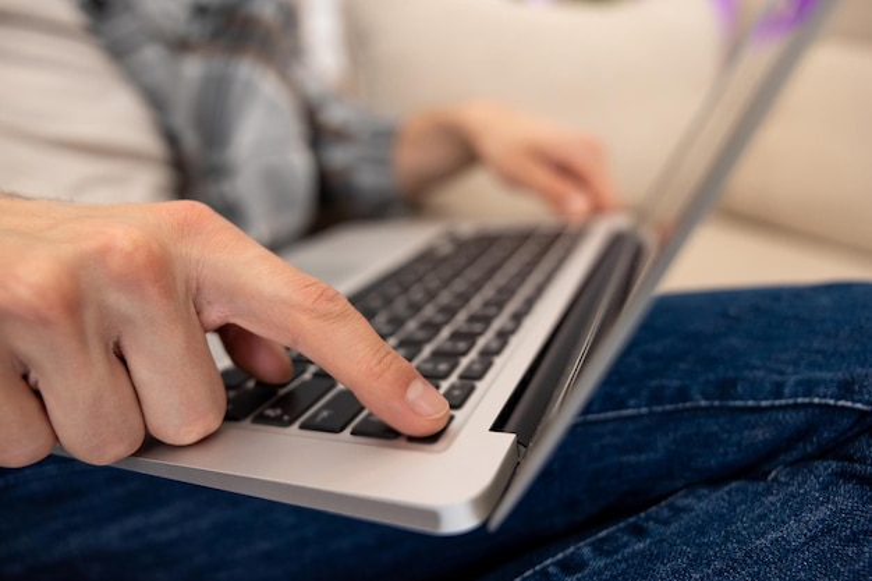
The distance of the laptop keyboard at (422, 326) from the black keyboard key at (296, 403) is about 8 cm.
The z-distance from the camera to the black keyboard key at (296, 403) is 29 cm.
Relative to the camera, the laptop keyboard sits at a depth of 37 cm.
